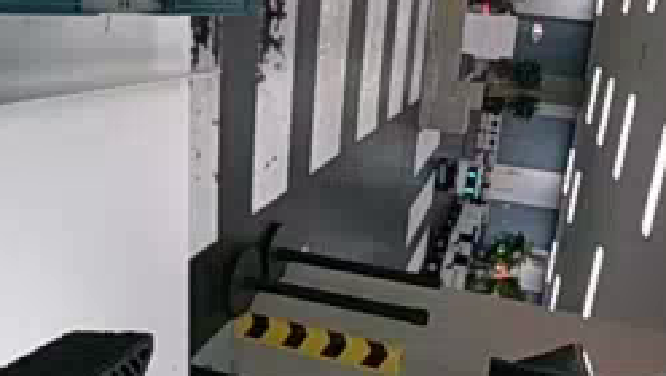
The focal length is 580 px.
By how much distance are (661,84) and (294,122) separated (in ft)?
17.42

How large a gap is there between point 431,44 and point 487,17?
225.3 centimetres

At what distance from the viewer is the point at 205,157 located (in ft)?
7.48

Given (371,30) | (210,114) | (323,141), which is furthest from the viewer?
(371,30)

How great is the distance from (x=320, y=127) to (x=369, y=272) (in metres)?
0.99

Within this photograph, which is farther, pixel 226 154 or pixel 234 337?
pixel 234 337

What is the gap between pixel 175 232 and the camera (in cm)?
73.3

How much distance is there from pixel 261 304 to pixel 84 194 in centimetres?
240.0

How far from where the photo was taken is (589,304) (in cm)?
845.4

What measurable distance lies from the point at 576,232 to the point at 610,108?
8.313ft

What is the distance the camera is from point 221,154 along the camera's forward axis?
2.40m

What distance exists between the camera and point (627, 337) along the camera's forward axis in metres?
2.85

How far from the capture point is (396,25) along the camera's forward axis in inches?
192.88

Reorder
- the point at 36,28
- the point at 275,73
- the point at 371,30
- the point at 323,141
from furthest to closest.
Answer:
1. the point at 371,30
2. the point at 323,141
3. the point at 275,73
4. the point at 36,28

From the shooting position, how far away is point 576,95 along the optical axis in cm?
1337.5

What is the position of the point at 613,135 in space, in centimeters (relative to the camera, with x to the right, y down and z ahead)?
(442.8, -82.7, 885.4)

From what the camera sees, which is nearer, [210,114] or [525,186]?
[210,114]

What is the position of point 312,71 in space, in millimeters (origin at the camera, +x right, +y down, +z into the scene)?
(-106, -648, 3212)

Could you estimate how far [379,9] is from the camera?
4.31 meters

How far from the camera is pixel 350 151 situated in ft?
13.72

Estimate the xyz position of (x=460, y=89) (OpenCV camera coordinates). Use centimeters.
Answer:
(175.4, -134.8, 783.7)

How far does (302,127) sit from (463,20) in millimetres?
4819

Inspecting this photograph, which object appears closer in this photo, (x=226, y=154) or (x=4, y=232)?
(x=4, y=232)
